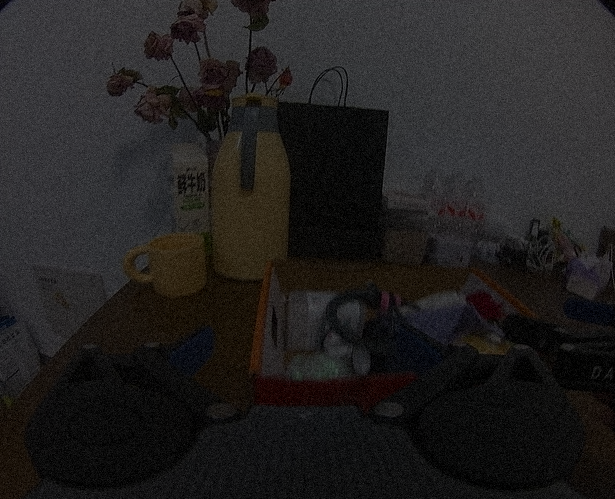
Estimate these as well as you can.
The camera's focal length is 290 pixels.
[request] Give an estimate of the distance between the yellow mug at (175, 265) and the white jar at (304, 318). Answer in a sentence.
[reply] It's about 8.8 inches.
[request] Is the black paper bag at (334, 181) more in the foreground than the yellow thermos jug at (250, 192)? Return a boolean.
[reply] false
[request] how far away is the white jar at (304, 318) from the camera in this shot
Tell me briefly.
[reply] 11.6 inches or so.
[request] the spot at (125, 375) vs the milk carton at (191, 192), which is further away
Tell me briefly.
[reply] Farther: the milk carton at (191, 192)
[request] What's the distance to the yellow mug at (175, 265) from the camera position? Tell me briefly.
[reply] About 15.5 inches from the camera.
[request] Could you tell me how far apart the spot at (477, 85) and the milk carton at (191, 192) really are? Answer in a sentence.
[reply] It's about 30.5 inches.
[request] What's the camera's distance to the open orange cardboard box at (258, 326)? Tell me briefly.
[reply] Looks like 9.4 inches.
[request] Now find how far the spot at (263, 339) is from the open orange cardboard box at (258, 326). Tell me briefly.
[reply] Close to 0.5 inches.
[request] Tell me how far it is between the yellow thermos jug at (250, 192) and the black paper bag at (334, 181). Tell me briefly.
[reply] Roughly 8.2 inches.
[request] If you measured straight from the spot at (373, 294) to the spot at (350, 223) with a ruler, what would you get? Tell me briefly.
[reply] About 12.1 inches apart.
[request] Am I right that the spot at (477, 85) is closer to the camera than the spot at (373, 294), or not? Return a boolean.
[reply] false
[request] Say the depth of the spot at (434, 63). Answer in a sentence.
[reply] Its depth is about 22.2 inches.
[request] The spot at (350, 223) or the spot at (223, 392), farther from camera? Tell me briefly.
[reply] The spot at (350, 223), by depth.
